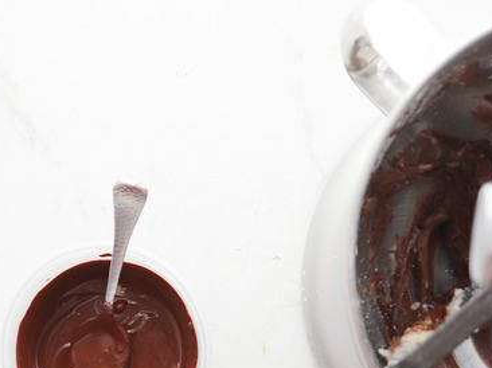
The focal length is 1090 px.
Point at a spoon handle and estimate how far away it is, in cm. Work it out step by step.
Position in the image: (123, 230)
Opposite edges: (108, 305), (132, 184)
Span in the image = sqrt((132 - 108)**2 + (305 - 184)**2) = 123 px
Physical span ~ 5.9 cm
Depth = focal length * physical span / span in the image = 1090 * 5.9 / 123 = 52.3 cm
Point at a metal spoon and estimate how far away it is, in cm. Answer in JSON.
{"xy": [105, 331], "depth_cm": 56.7}
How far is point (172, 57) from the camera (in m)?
0.593
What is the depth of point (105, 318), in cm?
56.5
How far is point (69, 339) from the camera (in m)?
0.570
